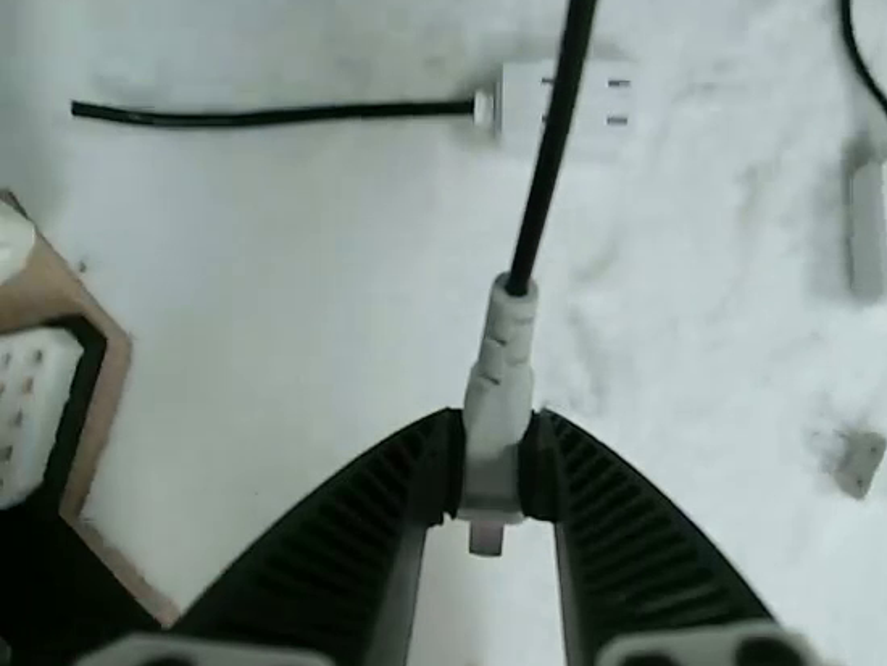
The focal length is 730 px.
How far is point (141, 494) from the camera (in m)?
0.246
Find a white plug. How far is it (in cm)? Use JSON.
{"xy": [513, 110], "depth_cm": 25.4}
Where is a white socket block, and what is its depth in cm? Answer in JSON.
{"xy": [37, 357], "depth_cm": 22.4}
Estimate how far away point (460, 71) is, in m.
0.255
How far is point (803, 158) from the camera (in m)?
0.261
